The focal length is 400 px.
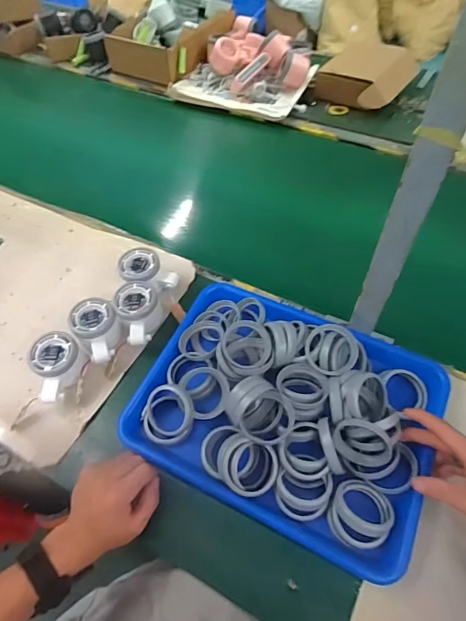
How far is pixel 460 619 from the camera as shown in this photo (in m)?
0.363

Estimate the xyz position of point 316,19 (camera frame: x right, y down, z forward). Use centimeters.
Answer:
(41.4, -144.1, 197.8)

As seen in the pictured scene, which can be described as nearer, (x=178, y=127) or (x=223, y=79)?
(x=223, y=79)

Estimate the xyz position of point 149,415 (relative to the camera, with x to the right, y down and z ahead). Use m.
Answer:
(-0.098, 0.124, 0.470)

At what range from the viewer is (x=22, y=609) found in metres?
0.349

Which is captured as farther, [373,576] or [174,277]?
[174,277]

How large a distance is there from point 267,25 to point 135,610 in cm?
250.0

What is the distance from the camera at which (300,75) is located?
82.0 cm

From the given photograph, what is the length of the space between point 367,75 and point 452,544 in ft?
2.496

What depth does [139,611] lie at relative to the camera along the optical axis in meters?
0.438

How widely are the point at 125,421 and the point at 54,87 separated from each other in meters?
1.191

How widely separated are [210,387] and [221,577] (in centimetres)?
19.7

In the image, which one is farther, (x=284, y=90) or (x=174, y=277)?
(x=284, y=90)

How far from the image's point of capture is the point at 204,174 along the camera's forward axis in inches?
55.04

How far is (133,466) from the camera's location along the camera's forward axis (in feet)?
1.346

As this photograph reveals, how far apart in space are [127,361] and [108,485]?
162 millimetres

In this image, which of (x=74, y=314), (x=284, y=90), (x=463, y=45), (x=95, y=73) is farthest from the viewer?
(x=95, y=73)

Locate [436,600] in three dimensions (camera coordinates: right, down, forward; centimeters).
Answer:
(19.0, 27.2, 37.4)

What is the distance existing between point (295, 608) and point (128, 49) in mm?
1068

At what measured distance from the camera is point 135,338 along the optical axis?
509 millimetres

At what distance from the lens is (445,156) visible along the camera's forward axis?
0.293 meters

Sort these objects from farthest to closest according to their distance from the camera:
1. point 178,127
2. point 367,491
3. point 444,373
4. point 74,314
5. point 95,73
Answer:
point 178,127 > point 95,73 > point 74,314 > point 444,373 > point 367,491

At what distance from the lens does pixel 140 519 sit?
1.317 feet
